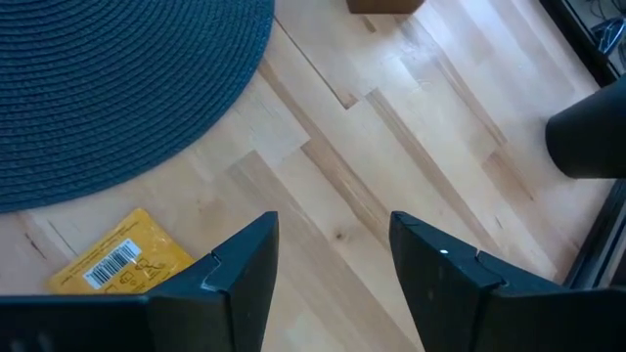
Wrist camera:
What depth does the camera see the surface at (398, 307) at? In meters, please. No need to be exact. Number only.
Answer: 0.25
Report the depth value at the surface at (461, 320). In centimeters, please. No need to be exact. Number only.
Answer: 7
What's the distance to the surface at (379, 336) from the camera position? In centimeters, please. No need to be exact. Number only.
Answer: 24
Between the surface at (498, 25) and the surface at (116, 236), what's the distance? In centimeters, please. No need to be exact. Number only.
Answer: 45
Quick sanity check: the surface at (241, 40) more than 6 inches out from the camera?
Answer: Yep
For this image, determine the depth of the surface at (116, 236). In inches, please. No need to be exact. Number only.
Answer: 8
